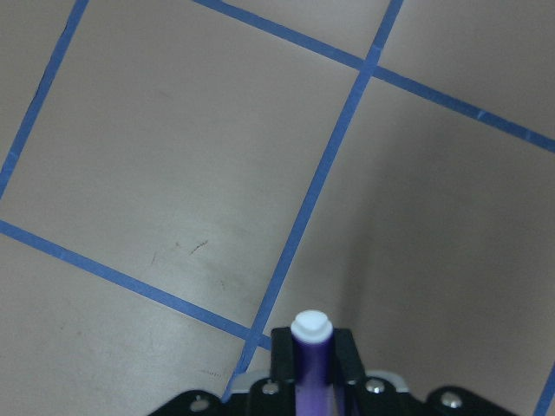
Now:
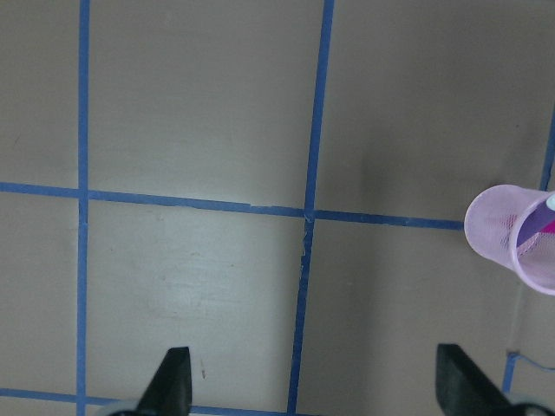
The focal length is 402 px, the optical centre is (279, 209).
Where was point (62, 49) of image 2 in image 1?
[295, 163]
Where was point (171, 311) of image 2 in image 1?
out of view
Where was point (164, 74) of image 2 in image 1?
[406, 230]
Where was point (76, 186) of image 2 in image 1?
[249, 326]
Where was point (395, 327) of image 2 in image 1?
out of view
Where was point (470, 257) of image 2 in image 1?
out of view
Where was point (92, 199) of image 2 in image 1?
[261, 348]
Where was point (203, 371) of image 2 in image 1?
out of view
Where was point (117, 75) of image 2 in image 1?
[349, 213]
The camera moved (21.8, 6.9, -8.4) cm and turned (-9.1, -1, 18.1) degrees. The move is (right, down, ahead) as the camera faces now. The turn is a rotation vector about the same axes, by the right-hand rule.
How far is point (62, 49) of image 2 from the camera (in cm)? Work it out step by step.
Same point in image 1: (295, 163)
Lens distortion: small
Without the rotation = (295, 163) rotated by (9.1, 1, -18.1) degrees = (277, 94)
Shift in x = 277 − 62 = 215 px
Pixels from centre = 277 − 279 = -2 px
Depth = (focal length × move right − pixels from centre × move ahead) ÷ shift = (402 × 21.8 − (-2) × (-8.4)) ÷ 215 = (8763.6 − 16.8) ÷ 215 = 8746.8 ÷ 215 = 40.7 cm
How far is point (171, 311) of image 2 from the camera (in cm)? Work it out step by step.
Same point in image 1: out of view, so can't triangulate
Depth by eye ≈ 44.4 cm
